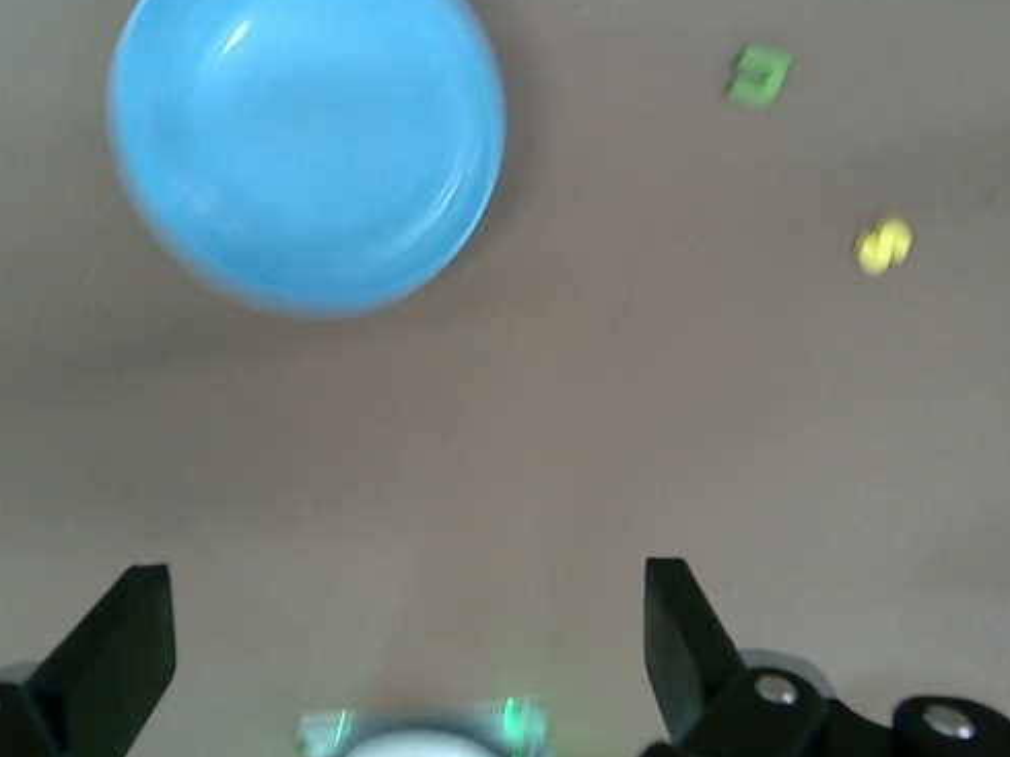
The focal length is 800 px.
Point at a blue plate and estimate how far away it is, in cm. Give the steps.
Pixel: (308, 97)
Edge pixels: (141, 2), (474, 224)
Apparent span = sqrt((474 - 141)**2 + (224 - 2)**2) = 400 px
Real span ~ 19.5 cm
Depth = focal length * real span / apparent span = 800 * 19.5 / 400 = 39.0 cm
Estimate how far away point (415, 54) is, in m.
0.400
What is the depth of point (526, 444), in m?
0.502
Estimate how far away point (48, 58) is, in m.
0.417
